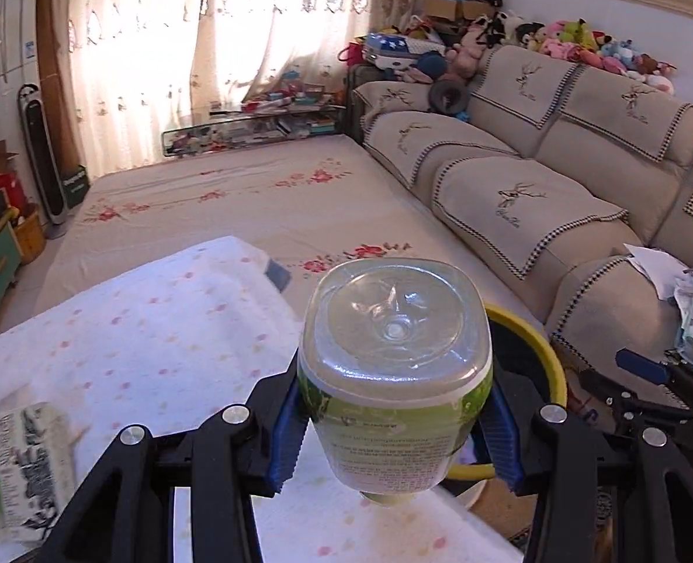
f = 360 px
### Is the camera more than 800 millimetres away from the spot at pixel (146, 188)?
yep

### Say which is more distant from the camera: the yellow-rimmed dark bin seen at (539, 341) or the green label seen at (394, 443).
the yellow-rimmed dark bin

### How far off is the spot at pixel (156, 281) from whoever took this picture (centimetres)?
35.8 centimetres

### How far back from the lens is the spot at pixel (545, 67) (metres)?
1.377 metres

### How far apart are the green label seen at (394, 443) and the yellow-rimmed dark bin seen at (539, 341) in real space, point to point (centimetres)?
36.8 centimetres

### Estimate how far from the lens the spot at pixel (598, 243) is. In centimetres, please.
92.3 centimetres

